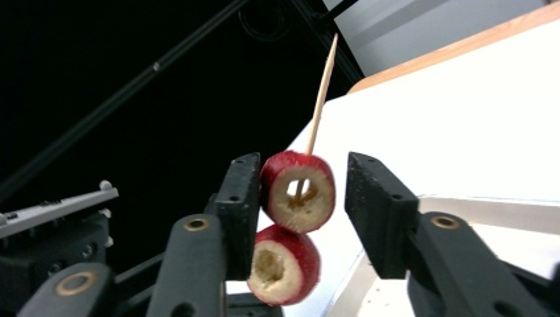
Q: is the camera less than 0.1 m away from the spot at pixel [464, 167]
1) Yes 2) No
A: 2
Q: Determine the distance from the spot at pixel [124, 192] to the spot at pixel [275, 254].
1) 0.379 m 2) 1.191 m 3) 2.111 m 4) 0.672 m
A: 2
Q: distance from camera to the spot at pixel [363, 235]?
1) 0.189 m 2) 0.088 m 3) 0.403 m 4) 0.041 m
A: 2
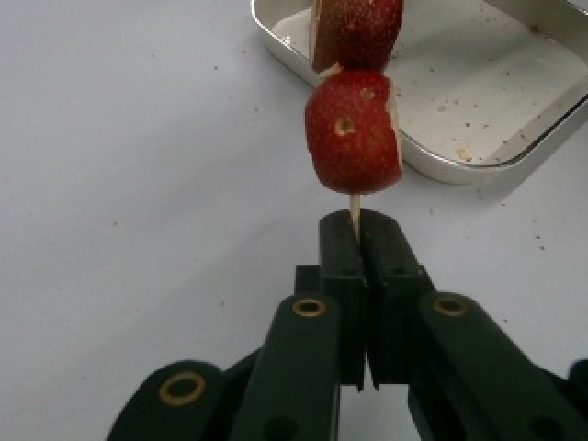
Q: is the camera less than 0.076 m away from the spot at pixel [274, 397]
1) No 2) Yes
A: 2
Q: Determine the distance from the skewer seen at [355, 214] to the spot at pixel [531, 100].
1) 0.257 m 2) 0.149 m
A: 2
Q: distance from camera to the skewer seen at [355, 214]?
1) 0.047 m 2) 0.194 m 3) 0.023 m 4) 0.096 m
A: 4
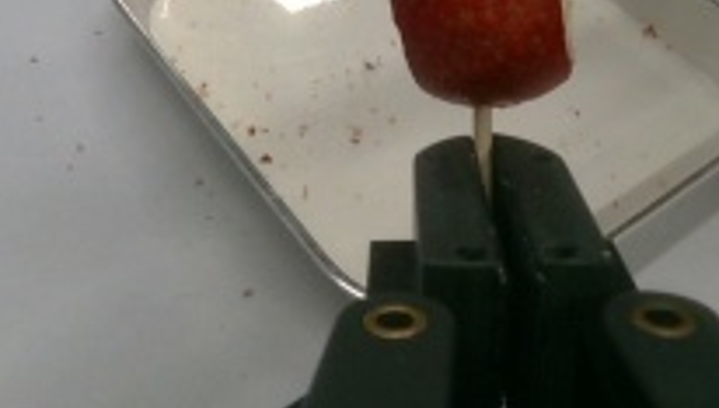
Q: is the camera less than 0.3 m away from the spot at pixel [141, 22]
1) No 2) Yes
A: 2
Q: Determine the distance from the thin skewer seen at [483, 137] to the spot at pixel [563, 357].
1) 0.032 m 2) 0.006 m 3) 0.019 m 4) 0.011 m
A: 1
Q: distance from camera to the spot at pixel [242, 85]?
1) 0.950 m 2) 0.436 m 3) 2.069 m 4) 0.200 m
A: 4
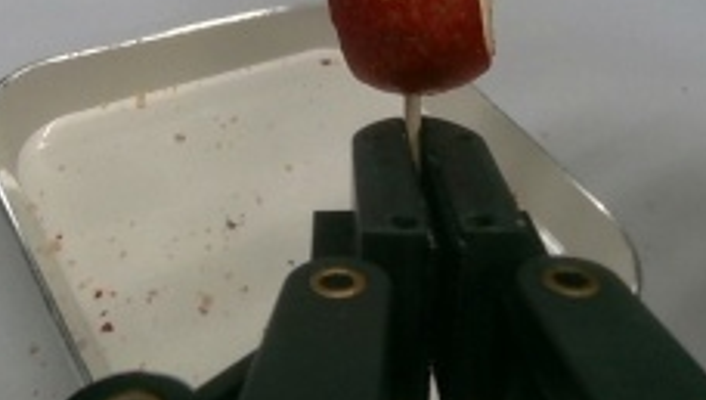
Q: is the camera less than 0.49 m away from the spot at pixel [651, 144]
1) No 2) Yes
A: 2
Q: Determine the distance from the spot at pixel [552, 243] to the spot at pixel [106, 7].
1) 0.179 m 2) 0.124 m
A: 1
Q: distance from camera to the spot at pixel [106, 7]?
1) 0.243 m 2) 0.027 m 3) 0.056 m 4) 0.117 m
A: 1
